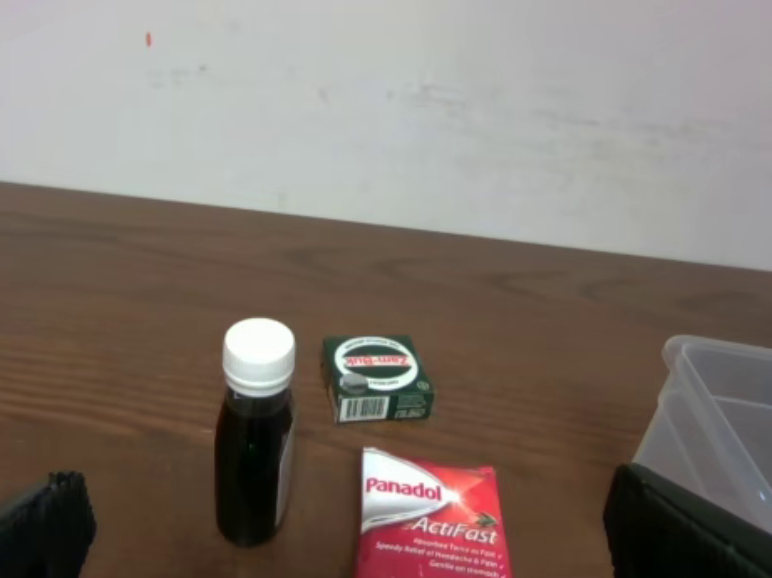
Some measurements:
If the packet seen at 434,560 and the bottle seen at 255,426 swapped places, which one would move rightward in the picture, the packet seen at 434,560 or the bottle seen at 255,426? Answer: the bottle
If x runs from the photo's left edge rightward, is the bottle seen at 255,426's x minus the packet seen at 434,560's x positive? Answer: no
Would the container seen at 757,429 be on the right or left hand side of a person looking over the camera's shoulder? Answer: right
